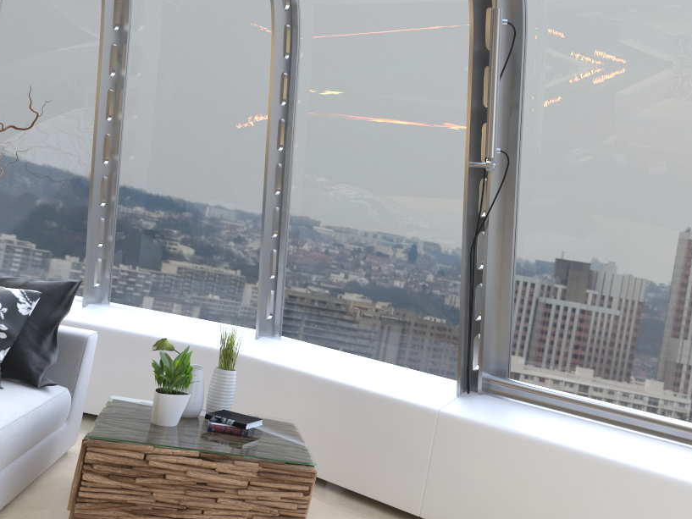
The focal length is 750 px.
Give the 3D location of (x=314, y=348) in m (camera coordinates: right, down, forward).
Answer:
(-0.21, 0.60, 5.08)

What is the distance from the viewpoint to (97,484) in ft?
10.2

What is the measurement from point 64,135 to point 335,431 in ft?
9.24

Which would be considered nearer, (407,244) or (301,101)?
(407,244)

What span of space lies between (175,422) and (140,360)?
161 centimetres

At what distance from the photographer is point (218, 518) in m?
3.18

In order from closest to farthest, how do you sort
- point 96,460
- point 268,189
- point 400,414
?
point 96,460
point 400,414
point 268,189

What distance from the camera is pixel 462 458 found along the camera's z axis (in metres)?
3.89

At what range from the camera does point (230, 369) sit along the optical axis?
392 cm

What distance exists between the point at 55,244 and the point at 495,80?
3457mm

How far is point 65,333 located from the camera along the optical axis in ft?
13.6

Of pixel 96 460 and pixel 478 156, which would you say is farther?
pixel 478 156

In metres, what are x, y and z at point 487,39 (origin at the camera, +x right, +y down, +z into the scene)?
(0.77, -1.19, 4.03)

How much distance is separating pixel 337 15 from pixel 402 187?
115 cm

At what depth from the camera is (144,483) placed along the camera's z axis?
123 inches

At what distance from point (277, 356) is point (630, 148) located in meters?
2.50

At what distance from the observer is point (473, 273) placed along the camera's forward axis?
407 cm

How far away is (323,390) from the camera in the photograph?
4.49 meters

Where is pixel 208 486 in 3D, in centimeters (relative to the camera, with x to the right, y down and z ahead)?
(-57, 95, 318)

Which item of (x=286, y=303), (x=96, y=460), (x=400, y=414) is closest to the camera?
(x=96, y=460)

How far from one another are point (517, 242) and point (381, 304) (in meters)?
1.06

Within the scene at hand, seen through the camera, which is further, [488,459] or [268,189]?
[268,189]

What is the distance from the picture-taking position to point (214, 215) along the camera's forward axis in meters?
5.32
